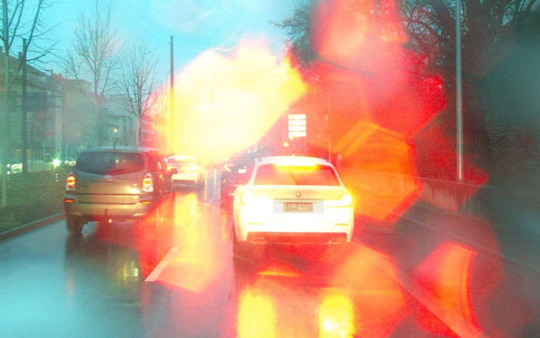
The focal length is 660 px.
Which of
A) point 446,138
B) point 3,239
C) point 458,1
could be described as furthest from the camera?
point 446,138

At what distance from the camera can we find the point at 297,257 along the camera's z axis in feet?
30.1

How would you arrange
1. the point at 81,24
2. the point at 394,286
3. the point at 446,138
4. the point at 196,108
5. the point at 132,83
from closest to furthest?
the point at 394,286 < the point at 446,138 < the point at 81,24 < the point at 132,83 < the point at 196,108

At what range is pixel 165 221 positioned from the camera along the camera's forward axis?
1161cm

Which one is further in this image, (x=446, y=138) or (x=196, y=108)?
(x=196, y=108)

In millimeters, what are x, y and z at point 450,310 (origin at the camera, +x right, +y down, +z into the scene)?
(1818, 1351, 6717)

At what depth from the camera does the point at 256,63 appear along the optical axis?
6696 cm

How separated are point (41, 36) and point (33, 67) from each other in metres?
0.71

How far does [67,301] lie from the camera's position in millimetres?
11349

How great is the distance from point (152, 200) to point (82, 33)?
1526cm

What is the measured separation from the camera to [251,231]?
920 cm

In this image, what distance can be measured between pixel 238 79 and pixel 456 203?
53076 millimetres

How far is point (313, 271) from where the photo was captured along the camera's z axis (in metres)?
9.23

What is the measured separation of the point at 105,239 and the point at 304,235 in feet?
13.2

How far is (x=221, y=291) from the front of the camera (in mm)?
9048

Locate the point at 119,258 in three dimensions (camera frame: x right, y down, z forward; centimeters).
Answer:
(-264, 149, 1154)

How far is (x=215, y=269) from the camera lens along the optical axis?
29.7ft

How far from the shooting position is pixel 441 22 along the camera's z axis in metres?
21.5

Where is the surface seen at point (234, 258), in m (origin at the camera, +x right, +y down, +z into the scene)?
(-0.49, 1.18, 9.17)

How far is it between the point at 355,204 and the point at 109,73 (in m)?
17.6

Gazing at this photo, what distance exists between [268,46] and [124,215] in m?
56.4

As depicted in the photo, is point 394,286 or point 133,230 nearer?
point 394,286

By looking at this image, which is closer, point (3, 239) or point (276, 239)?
point (276, 239)
